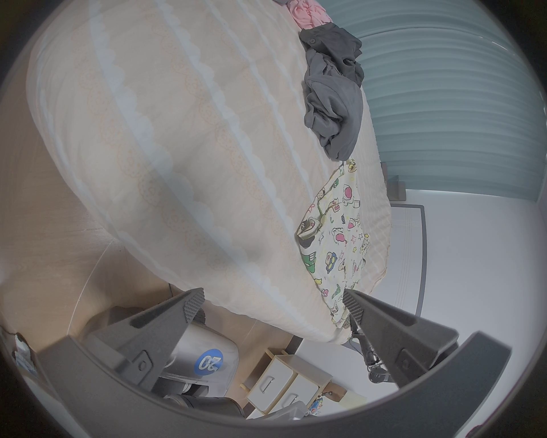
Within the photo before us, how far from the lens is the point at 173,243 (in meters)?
0.112

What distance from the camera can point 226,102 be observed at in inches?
4.74

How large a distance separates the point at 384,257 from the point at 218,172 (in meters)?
1.060

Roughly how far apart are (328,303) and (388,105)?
169.0 cm

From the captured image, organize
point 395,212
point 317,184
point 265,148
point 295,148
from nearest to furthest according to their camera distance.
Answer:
point 265,148 < point 295,148 < point 317,184 < point 395,212

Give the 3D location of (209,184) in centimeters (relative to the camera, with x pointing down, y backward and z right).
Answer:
(-3.0, -12.2, -5.5)

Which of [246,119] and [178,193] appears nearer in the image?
[178,193]

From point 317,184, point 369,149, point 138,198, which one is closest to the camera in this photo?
point 138,198

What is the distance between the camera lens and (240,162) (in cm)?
14.1

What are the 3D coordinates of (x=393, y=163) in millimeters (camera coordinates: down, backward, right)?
(-661, -1376, 1410)

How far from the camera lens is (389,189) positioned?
56.86 inches

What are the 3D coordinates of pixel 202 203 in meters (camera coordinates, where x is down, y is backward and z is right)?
(-0.014, -0.120, -0.061)

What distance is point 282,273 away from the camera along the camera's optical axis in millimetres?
204

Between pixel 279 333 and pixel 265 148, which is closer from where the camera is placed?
pixel 265 148

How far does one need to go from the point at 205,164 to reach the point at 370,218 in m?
0.835

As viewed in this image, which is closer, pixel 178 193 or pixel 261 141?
pixel 178 193

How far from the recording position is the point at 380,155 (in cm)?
139.8

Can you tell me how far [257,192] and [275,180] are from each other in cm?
3.3

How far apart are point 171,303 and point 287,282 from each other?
0.179 m

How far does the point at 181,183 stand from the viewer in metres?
0.105

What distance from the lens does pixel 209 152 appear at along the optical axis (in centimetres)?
11.7

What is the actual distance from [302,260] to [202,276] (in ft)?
0.509

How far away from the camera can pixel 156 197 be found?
0.095m
